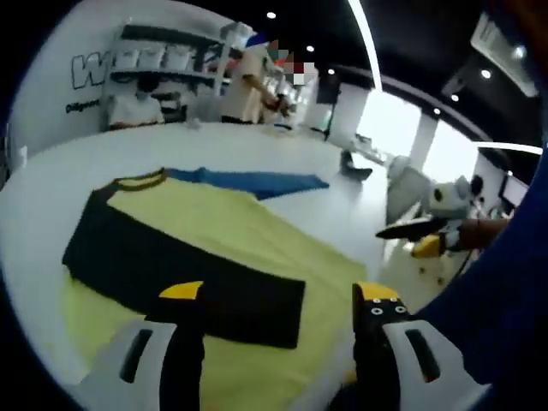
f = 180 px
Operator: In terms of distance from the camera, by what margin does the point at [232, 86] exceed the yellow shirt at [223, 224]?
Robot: 102 centimeters
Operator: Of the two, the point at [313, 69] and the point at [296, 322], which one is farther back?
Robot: the point at [313, 69]
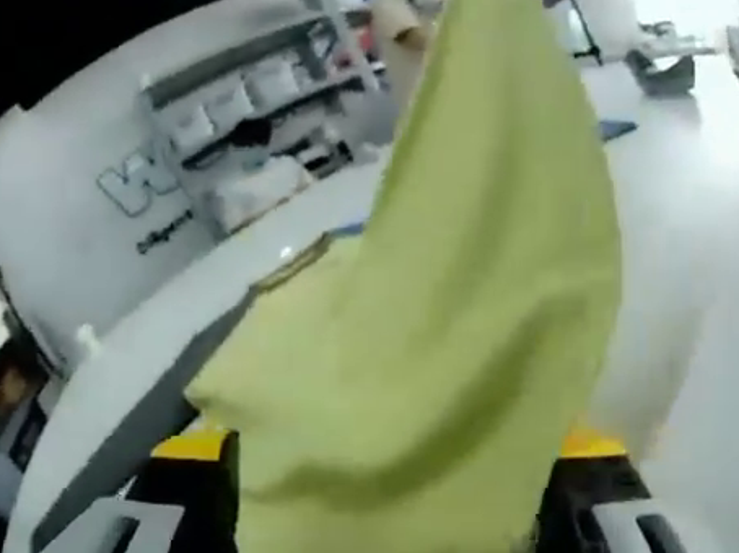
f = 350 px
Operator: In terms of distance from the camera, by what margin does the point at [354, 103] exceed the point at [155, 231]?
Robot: 60 centimeters
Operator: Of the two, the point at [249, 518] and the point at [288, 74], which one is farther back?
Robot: the point at [288, 74]
